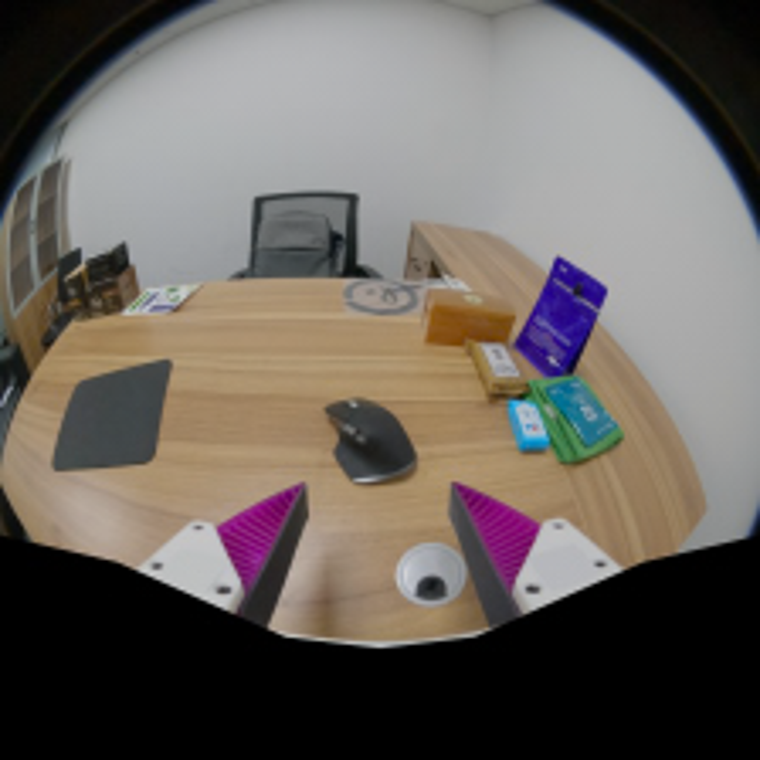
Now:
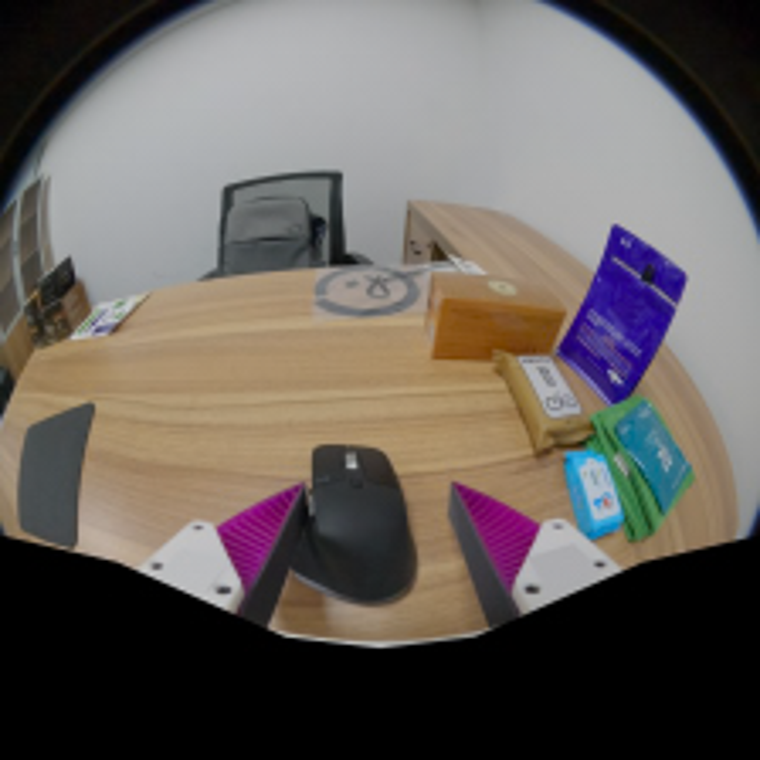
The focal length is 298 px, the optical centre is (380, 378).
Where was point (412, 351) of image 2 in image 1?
[412, 337]
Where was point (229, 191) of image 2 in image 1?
[259, 202]
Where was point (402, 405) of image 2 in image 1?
[405, 366]
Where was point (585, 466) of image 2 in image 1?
[520, 407]
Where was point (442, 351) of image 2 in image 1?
[432, 338]
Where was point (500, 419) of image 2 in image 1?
[467, 379]
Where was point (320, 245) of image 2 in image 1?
[337, 258]
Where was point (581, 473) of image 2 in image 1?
[518, 411]
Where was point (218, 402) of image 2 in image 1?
[286, 359]
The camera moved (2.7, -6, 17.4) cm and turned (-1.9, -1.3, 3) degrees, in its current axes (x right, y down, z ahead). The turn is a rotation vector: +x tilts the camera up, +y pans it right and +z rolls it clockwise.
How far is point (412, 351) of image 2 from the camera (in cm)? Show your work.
Same point in image 1: (412, 337)
Lens distortion: small
With the camera's turn undone = (412, 337) rotated by (1.9, 1.3, -3) degrees = (417, 325)
Disparity in y = 325 − 351 = -26 px
Pixels from centre = 325 − 378 = -53 px
Depth = (focal length × move down − pixels from centre × move ahead) ÷ disparity = (298 × (-6) − (-53) × 17.4) ÷ (-26) = (-1788 − (-922.2)) ÷ (-26) = -865.8 ÷ (-26) = 33.3 cm
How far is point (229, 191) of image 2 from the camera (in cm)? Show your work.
Same point in image 1: (259, 202)
Lens distortion: too large to triangulate
Estimated depth ≈ 76.8 cm
